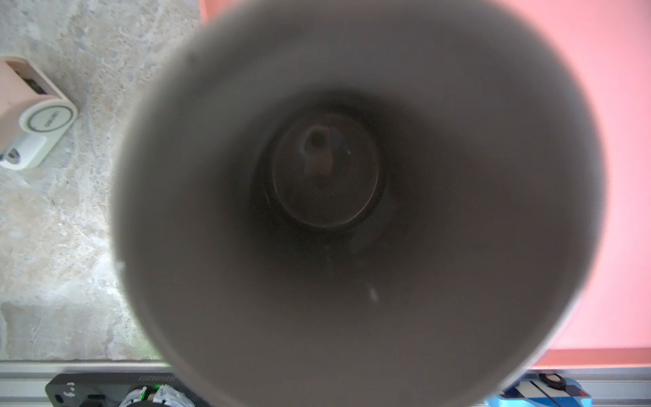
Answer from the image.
Of the point at x=112, y=146 and the point at x=93, y=359, which lies nearer to the camera?
A. the point at x=112, y=146 B. the point at x=93, y=359
A
Find the distance between the point at x=89, y=313 and the camera.
A. 18.5 cm B. 30.6 cm C. 50.4 cm D. 83.2 cm
A
Estimate how far from the lens the point at x=84, y=312 is.
A. 30.7 cm B. 18.5 cm C. 51.0 cm
B
Determine whether the point at x=83, y=246 is positioned at a distance of less than 13 cm from the camera.
A. Yes B. No
B
Where along the depth axis is the point at x=343, y=341, counting from the camera?
A. 3.4 cm B. 6.5 cm
B
